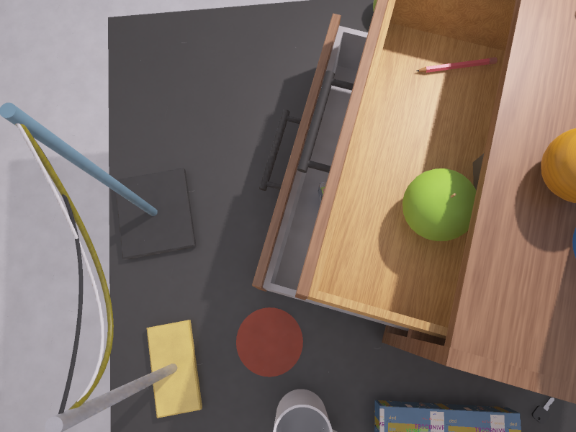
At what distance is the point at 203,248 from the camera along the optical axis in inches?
27.39

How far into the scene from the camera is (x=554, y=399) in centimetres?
64.3

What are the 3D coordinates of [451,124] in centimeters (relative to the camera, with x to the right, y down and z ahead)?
(20.7, -11.7, 57.0)

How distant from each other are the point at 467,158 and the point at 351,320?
0.29 m

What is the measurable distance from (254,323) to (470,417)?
32.2 centimetres

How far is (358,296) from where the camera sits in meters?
0.53

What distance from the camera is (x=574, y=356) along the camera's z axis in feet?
1.26

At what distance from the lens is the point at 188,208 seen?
2.277 ft

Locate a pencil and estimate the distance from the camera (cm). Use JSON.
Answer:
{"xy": [459, 65], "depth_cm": 57.8}

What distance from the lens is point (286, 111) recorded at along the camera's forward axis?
0.65m

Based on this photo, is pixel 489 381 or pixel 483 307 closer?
pixel 483 307

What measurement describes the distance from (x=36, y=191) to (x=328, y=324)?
1.10 meters

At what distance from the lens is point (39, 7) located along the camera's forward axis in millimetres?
1492

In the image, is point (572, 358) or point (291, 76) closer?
point (572, 358)

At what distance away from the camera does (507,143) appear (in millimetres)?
426

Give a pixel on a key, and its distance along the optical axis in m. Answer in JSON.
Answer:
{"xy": [542, 412], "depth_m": 0.639}

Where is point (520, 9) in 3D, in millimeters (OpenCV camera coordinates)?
(235, -210, 455)

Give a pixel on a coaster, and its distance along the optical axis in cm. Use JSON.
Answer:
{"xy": [269, 342], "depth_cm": 66.2}

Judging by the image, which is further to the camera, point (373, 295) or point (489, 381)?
point (489, 381)

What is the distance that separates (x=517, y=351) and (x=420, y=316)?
14.2cm
